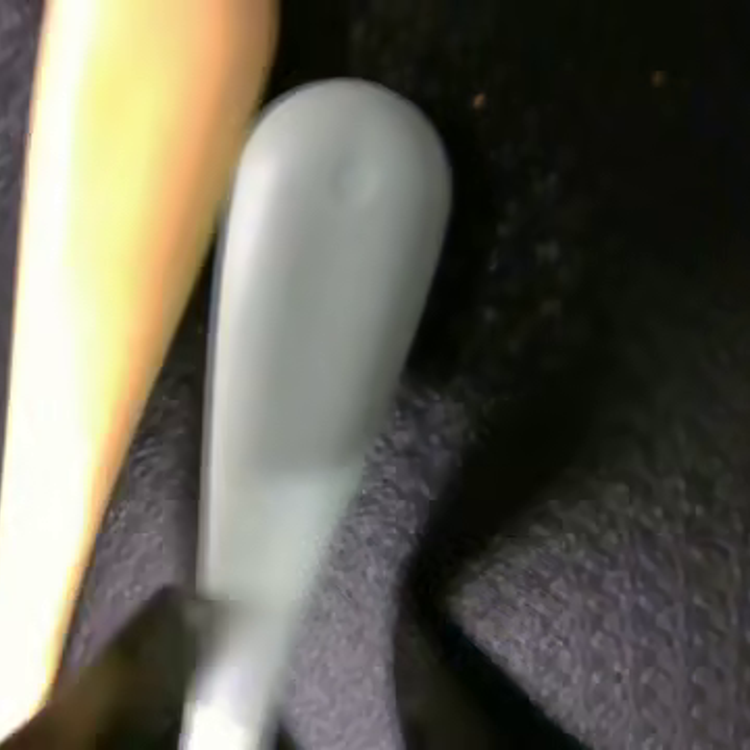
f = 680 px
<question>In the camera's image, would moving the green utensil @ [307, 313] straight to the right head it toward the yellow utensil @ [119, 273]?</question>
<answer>no</answer>
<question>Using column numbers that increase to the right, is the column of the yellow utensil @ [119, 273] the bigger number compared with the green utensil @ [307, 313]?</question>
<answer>no</answer>
